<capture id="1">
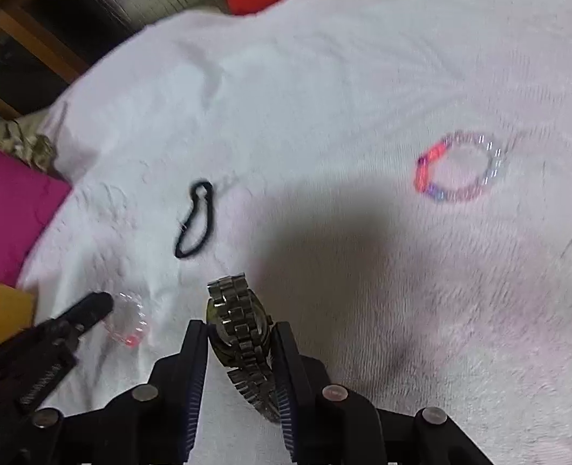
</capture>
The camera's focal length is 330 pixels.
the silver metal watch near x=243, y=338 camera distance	12 cm
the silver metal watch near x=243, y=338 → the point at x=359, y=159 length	15 cm
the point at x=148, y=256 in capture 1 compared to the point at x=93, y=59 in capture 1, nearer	The point at x=148, y=256 in capture 1
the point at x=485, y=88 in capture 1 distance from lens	20 cm
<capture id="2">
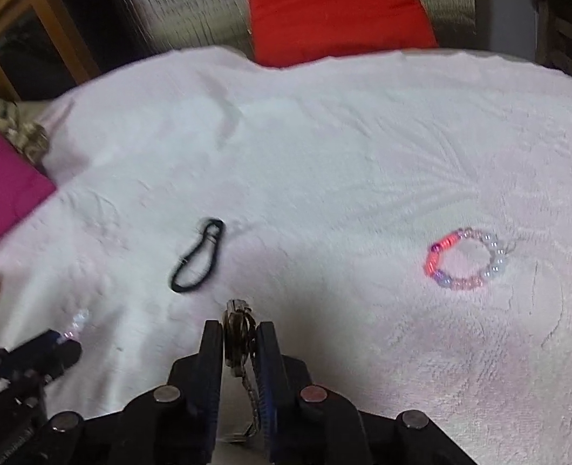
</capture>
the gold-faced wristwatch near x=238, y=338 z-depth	12 cm
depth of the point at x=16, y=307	28 cm
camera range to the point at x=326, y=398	7 cm
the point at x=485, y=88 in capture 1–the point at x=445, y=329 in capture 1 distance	17 cm
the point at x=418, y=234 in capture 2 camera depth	23 cm
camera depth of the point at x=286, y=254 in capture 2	24 cm
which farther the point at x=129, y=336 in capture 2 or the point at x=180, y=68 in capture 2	The point at x=180, y=68 in capture 2
